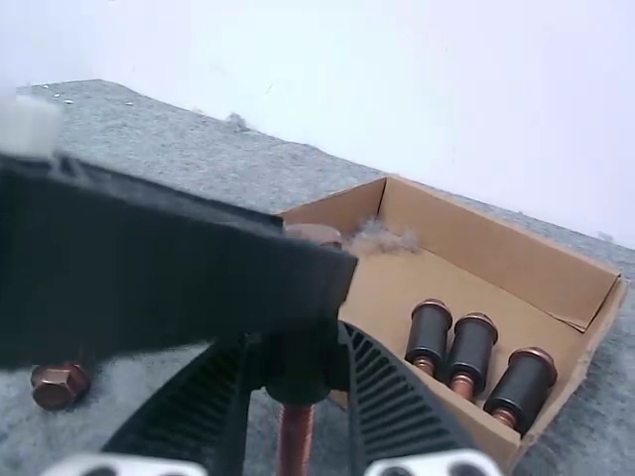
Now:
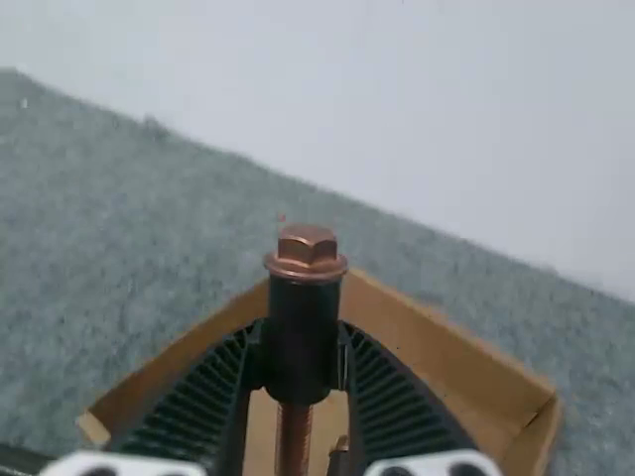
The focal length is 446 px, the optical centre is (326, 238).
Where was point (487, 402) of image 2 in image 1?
[558, 301]
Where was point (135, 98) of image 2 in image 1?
[222, 100]
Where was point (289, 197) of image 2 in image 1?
[356, 174]
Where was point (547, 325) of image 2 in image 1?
hidden
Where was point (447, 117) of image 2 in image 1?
[506, 92]
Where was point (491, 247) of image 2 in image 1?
[548, 218]
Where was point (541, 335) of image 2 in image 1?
hidden
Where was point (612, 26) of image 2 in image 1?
out of view
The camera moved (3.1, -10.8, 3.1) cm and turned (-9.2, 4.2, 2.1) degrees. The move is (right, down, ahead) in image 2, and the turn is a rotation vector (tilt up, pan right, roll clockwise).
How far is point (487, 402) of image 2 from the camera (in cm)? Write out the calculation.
In image 1: (558, 301)
Lens distortion: small
Corrected for the turn = (558, 301) rotated by (9.2, -4.2, -2.1) degrees = (517, 220)
Disparity in y = 220 - 402 = -182 px
Pixels from centre = 220 - 238 = -18 px
Depth = (focal length * move down - pixels from centre * move ahead) / disparity = (446 * (-10.8) - (-18) * 3.1) / (-182) = (-4816.8 - (-55.8)) / (-182) = -4761 / (-182) = 26.2 cm
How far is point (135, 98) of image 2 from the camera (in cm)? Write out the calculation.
In image 1: (222, 100)
Lens distortion: small
Corrected for the turn = (222, 100) rotated by (9.2, -4.2, -2.1) degrees = (172, 18)
Disparity in y = 18 - 98 = -80 px
Pixels from centre = 18 - 238 = -220 px
Depth = (focal length * move down - pixels from centre * move ahead) / disparity = (446 * (-10.8) - (-220) * 3.1) / (-80) = (-4816.8 - (-682)) / (-80) = -4134.8 / (-80) = 51.7 cm
